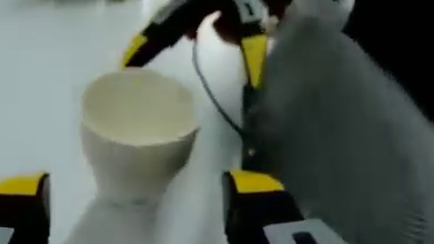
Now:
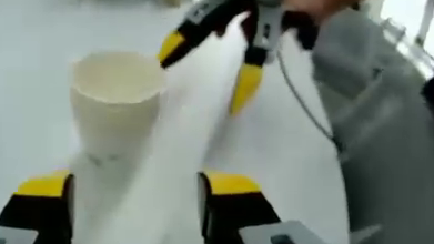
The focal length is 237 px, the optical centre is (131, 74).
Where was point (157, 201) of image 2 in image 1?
[34, 118]
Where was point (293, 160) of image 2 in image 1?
hidden
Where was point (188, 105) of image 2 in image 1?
[89, 64]
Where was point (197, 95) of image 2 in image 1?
[101, 58]
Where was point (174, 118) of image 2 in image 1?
[73, 71]
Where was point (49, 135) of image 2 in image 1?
out of view
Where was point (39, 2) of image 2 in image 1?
[7, 6]
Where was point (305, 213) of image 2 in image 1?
hidden
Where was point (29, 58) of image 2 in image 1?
out of view
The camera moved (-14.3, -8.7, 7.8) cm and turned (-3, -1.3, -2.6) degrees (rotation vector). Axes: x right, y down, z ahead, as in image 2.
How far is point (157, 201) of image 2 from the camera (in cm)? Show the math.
Same point in image 1: (34, 118)
Lens distortion: too large to triangulate
Estimated depth: about 20.4 cm
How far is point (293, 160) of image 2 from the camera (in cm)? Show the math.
Same point in image 1: hidden, so can't triangulate
Estimated depth: about 24.5 cm
